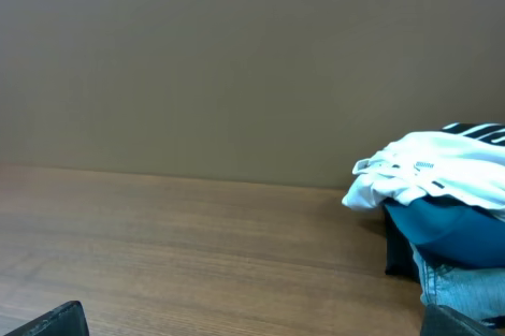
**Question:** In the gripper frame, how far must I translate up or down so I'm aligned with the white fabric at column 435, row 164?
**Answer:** down by 6.5 cm

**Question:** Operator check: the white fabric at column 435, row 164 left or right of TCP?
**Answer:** right

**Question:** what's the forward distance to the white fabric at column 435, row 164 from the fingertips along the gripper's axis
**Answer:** 30.4 cm

